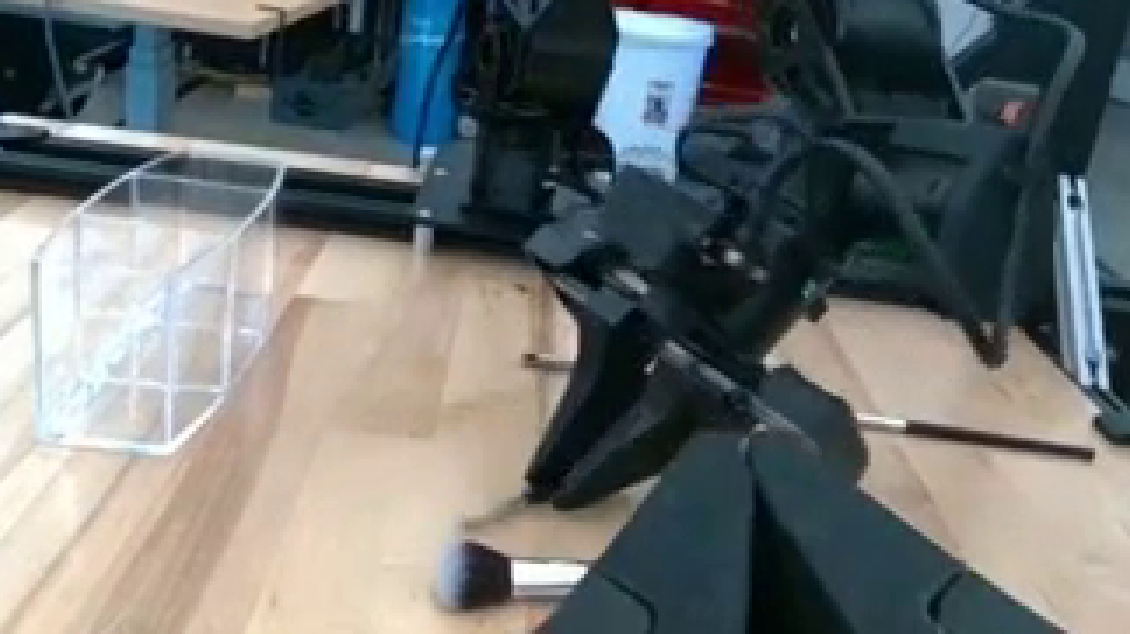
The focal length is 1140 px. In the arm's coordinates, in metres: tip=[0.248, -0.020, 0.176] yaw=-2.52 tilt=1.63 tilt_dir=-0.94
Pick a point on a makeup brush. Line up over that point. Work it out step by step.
Makeup brush: pixel (488, 579)
Going straight down, the gripper lands: below the image
Gap right in the image ≈ -0.038 m
Gap up in the image ≈ 0.255 m
Image right, in the arm's axes = (cos(yaw), sin(yaw)) = (cos(-2.52), sin(-2.52)) = (-0.813, -0.582)
Image up, in the arm's axes = (-sin(yaw), cos(yaw)) = (0.582, -0.813)
Move = gap right × image right + gap up × image up = -0.038 × (-0.813, -0.582) + 0.255 × (0.582, -0.813) = (0.179, -0.185) m
Goal = tip + move = (0.248, -0.020) + (0.179, -0.185) = (0.427, -0.205) m
Distance to move = √(0.179² + (-0.185)²) = 0.257 m
Lined up to begin with (within 0.02 m)? 0.257 ≥ 0.02, so no
